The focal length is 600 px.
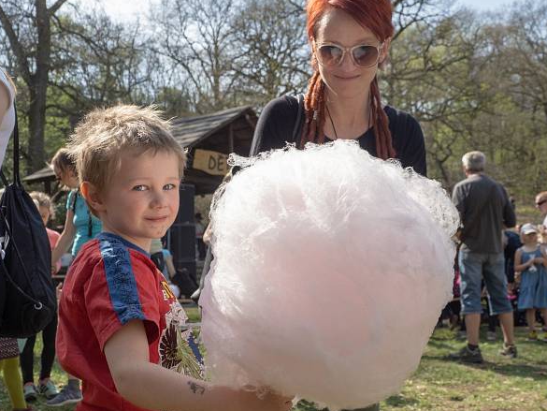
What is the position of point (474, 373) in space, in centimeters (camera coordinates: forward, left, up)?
(573, -193, -161)

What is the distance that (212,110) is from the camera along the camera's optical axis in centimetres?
2058

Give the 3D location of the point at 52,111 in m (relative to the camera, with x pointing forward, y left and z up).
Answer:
(19.91, 7.20, 3.05)

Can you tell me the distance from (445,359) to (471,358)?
0.96ft

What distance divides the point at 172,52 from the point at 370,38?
20.5 meters

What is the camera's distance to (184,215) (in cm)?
1207

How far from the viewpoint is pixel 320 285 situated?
871 mm

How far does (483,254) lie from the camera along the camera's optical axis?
20.1ft

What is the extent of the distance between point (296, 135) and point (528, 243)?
7.25 metres

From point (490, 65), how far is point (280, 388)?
23.0 m

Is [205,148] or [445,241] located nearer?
[445,241]

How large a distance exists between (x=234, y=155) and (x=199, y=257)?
51.0 feet

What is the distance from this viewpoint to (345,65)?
5.80 feet

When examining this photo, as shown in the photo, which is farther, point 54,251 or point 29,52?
point 29,52

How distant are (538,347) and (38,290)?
6.62 meters

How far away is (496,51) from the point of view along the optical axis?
922 inches

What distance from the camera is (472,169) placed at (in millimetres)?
6294

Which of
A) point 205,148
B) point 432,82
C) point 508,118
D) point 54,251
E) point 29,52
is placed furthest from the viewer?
point 508,118

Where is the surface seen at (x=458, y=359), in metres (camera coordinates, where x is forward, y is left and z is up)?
(6.23, -1.93, -1.61)

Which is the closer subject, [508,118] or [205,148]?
[205,148]

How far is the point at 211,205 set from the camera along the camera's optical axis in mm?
1246

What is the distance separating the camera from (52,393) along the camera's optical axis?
4560 millimetres

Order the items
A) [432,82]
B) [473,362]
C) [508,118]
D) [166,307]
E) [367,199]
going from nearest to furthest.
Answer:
[367,199] → [166,307] → [473,362] → [432,82] → [508,118]
